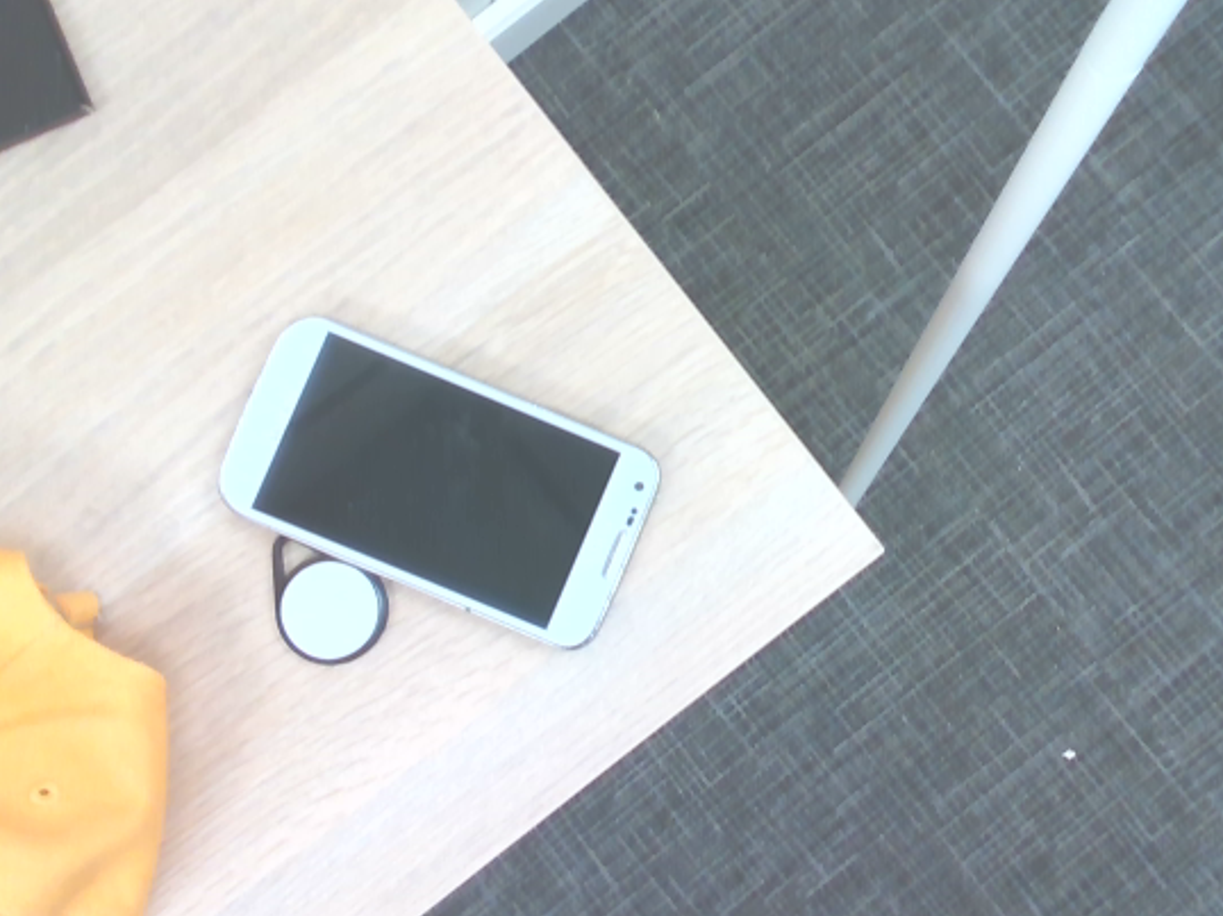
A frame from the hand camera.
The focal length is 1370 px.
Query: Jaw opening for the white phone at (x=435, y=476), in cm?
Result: I'd estimate 6.7 centimetres.
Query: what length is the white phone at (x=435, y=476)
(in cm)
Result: Around 13.0 centimetres long.
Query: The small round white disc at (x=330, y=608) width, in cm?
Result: Close to 3.7 centimetres.
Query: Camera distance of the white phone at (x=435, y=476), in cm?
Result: About 42.6 centimetres.
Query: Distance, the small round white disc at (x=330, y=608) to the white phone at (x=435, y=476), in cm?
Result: It's about 5.3 centimetres.
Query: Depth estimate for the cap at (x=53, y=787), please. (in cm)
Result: About 37.7 centimetres from the camera.
